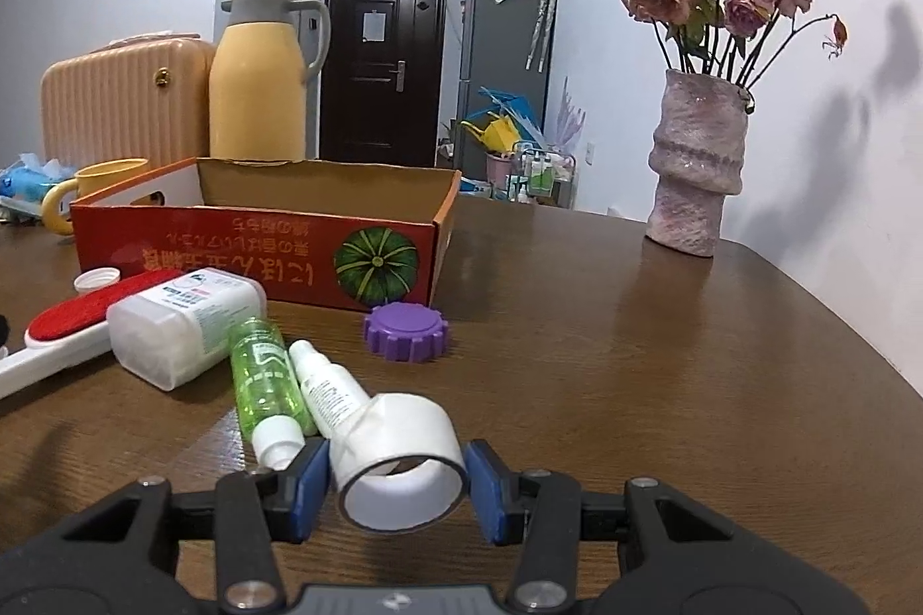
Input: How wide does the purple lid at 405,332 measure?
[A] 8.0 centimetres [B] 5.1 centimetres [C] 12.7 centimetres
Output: [B] 5.1 centimetres
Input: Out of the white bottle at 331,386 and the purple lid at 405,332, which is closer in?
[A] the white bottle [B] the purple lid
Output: [A] the white bottle
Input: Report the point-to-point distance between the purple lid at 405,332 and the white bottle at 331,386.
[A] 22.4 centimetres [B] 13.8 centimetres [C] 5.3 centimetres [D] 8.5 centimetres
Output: [D] 8.5 centimetres
